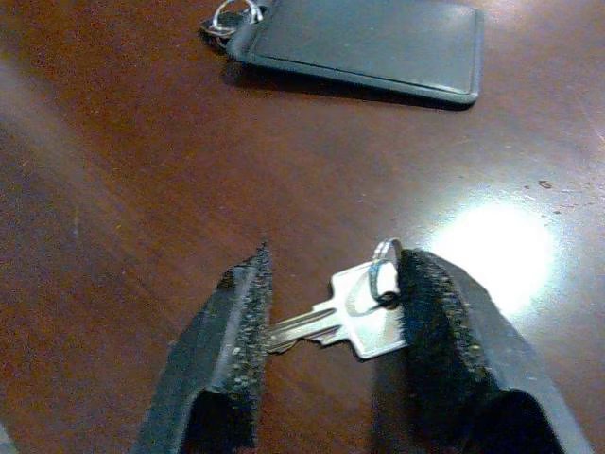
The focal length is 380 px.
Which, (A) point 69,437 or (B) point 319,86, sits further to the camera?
(B) point 319,86

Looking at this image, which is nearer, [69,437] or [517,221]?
[69,437]

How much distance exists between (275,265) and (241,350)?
0.047 meters

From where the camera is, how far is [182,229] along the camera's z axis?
13.0cm

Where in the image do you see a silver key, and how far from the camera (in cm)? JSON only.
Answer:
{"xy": [353, 317], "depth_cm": 11.0}

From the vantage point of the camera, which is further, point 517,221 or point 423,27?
point 423,27

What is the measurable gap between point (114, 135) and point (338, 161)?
93 millimetres

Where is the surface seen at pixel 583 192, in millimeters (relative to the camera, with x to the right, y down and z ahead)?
(97, -10, 132)

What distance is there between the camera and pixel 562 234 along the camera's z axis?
12.3 centimetres

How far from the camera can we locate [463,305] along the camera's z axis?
0.259 ft

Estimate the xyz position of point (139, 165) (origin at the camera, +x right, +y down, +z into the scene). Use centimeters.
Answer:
(-6.3, -2.2, 14.8)

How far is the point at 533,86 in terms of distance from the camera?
16.6cm

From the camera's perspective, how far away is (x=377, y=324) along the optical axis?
108mm

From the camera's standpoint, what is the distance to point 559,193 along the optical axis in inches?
5.19

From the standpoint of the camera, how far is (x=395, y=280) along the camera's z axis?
0.380ft

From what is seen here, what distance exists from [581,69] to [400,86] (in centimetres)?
8.8

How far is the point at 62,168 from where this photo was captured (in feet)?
0.491
